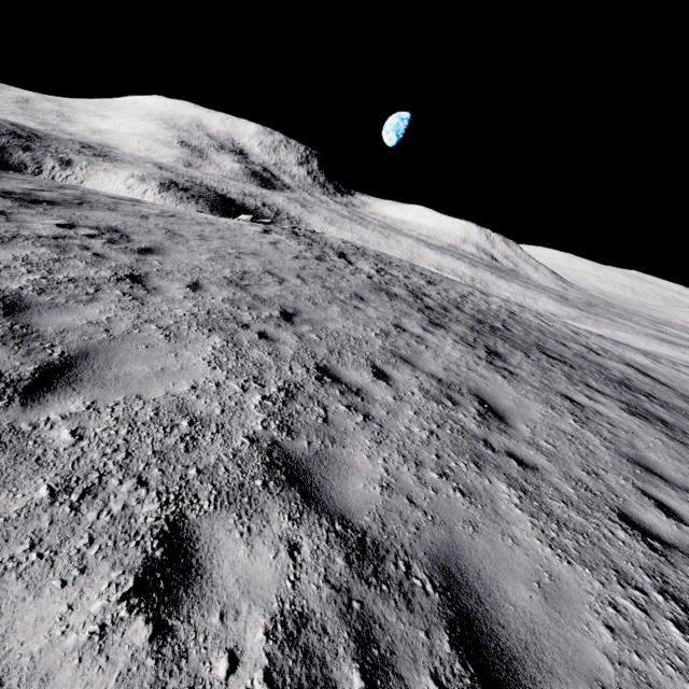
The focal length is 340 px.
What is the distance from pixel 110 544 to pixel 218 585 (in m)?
0.69

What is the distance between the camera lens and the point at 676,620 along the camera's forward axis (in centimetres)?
280

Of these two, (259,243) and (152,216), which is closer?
(152,216)

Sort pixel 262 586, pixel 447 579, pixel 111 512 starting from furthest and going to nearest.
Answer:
pixel 447 579 > pixel 111 512 > pixel 262 586

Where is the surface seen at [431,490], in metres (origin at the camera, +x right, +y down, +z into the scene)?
(0.84, 1.42, 3.35)

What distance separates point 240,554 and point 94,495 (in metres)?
1.06

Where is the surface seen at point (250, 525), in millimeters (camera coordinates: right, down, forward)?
(-658, 1267, 2406)

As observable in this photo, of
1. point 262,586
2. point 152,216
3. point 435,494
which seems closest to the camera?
point 262,586

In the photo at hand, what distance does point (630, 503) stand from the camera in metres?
4.34

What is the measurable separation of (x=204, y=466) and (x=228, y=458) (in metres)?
0.22

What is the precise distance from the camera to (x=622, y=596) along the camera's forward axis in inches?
113

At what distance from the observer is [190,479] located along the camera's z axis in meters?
2.62

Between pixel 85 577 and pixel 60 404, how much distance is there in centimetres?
170

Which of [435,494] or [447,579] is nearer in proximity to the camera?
[447,579]

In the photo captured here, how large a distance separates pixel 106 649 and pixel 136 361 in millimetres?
2893

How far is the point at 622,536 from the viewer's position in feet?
11.9

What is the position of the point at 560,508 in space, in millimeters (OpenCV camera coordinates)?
(2351, 1788, 3752)

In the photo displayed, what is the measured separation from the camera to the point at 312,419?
3850mm

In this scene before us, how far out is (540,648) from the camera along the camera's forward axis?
2.23 meters

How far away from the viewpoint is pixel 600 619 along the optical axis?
2580 mm

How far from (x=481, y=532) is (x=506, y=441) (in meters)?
2.12

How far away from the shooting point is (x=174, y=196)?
262 ft

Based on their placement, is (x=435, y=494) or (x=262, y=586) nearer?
(x=262, y=586)
